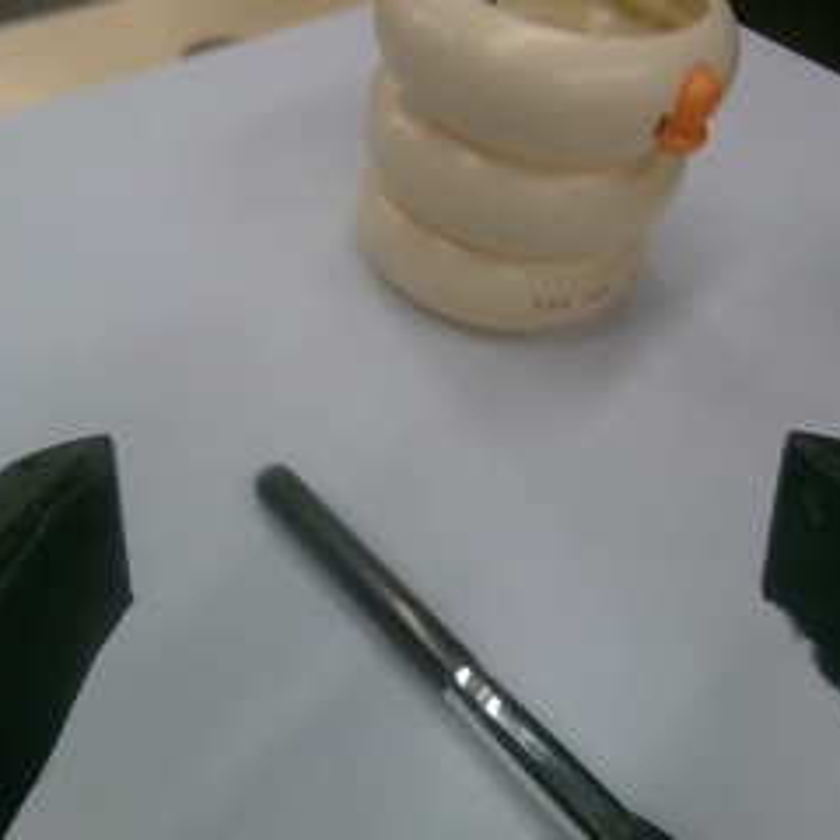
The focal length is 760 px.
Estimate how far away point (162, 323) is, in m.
0.24
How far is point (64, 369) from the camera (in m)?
0.23
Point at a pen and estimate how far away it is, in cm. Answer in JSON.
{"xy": [554, 778], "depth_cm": 16.2}
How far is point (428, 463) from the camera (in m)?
0.22
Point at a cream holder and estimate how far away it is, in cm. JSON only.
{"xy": [544, 103], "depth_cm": 18.5}
